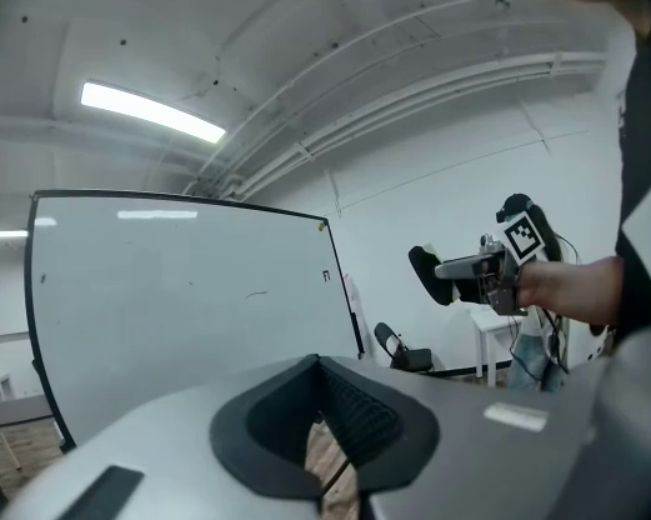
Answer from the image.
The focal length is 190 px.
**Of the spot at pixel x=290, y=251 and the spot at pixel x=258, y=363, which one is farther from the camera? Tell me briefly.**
The spot at pixel x=290, y=251 is further.

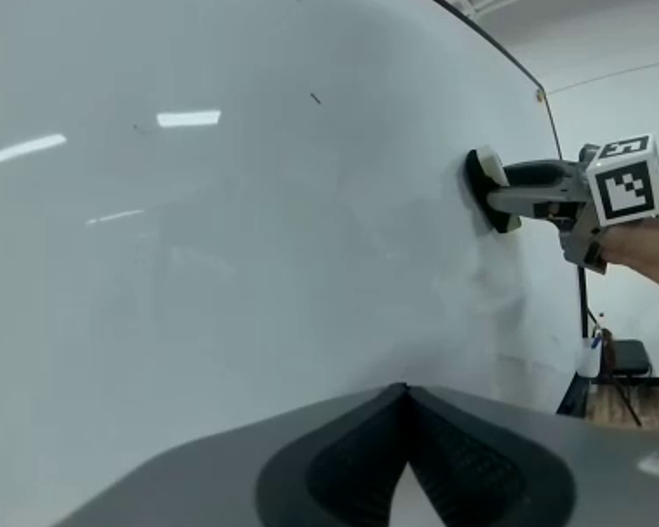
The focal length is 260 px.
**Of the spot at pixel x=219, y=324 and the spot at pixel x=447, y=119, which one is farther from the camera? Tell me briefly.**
The spot at pixel x=447, y=119 is further.

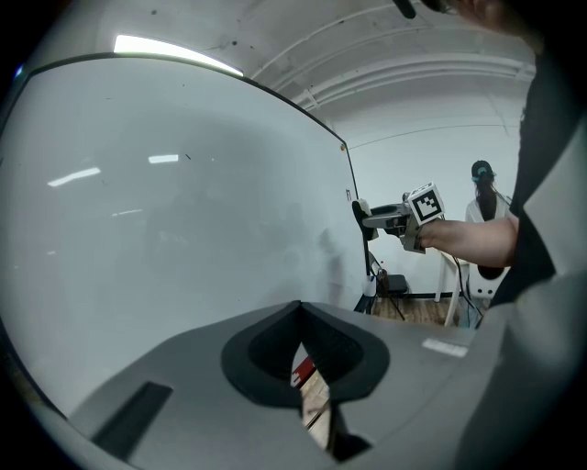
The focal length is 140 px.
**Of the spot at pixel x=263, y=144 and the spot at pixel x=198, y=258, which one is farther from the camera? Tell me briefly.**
The spot at pixel x=263, y=144 is further.

